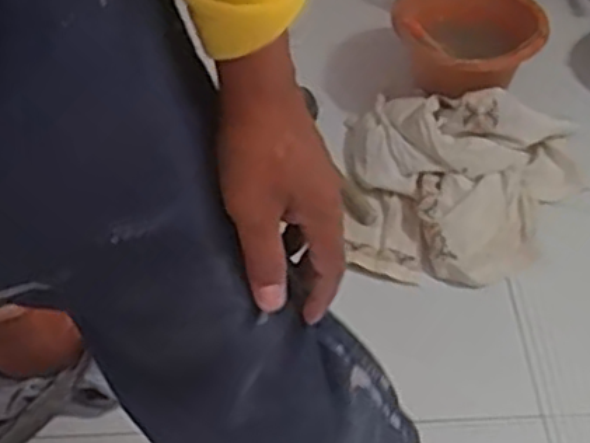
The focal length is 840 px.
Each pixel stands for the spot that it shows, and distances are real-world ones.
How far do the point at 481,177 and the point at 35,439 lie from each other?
2.402 feet

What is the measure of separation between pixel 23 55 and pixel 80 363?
682mm

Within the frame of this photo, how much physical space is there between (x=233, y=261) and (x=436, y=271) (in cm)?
75.3

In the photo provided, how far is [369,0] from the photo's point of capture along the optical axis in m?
1.821

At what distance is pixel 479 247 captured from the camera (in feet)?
4.007

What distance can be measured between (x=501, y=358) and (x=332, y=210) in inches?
27.49

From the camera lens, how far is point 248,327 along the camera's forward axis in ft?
1.722

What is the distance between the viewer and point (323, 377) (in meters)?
0.603

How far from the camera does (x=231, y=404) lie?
0.566m

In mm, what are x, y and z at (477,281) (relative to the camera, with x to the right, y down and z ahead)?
(264, 86, 1204)

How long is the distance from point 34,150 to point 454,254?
2.797 ft

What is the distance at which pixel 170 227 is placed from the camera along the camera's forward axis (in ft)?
1.575

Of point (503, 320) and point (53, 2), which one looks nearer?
point (53, 2)

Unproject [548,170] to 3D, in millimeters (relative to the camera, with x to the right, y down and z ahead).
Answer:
(422, -85, 1375)

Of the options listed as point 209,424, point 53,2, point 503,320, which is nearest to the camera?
point 53,2

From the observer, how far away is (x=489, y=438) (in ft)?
3.578

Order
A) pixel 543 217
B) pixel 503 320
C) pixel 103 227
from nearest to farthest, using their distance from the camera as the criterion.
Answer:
pixel 103 227 < pixel 503 320 < pixel 543 217

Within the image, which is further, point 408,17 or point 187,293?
point 408,17

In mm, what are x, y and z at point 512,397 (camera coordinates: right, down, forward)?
(290, 235, 1106)

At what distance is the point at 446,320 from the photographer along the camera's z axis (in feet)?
3.877

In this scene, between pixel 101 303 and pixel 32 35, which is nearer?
pixel 32 35

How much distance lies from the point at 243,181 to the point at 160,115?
0.060 meters

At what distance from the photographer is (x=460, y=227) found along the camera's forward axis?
1222 mm
